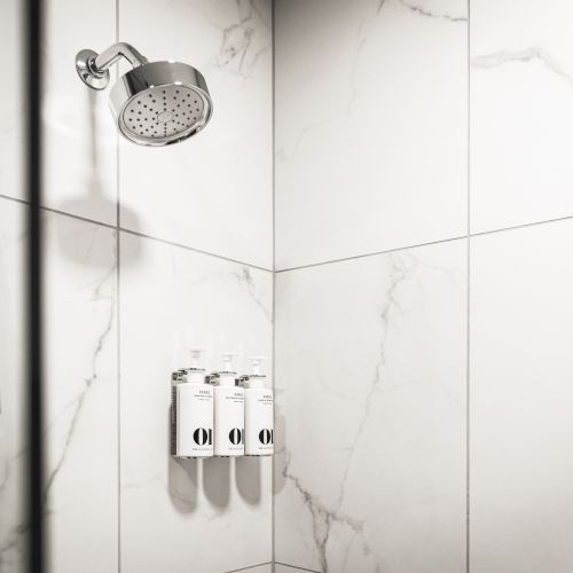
**Question:** Find the distance between the showerhead spray nozzle seen at (149, 95) and the white dispenser bottle seen at (191, 411).
(A) 0.3m
(B) 0.6m
**Answer:** B

**Question:** What distance is the dispenser pump head seen at (195, 368) from the camera at?
(A) 1.9m
(B) 3.5m
(C) 1.0m
(D) 6.5m
**Answer:** A

**Question:** Find the distance between the dispenser pump head seen at (195, 368) and the curved shower arm seen at (103, 62).
(A) 0.6m
(B) 2.8m
(C) 1.0m
(D) 1.6m
**Answer:** A

**Question:** Report the depth value at the showerhead spray nozzle seen at (149, 95).
(A) 1.6m
(B) 2.3m
**Answer:** A

**Question:** Roughly how far is the spot at pixel (361, 366) from the spot at pixel (448, 25) in the actual scene?
(A) 0.7m
(B) 1.2m
(C) 2.1m
(D) 3.7m
**Answer:** A

**Question:** Checking: how far is the white dispenser bottle seen at (191, 411) from my camera right now?
(A) 3.5m
(B) 1.8m
**Answer:** B

**Question:** Could you estimate how far the curved shower arm seen at (103, 62) is from the camera?
(A) 0.8m
(B) 1.7m
(C) 0.4m
**Answer:** B

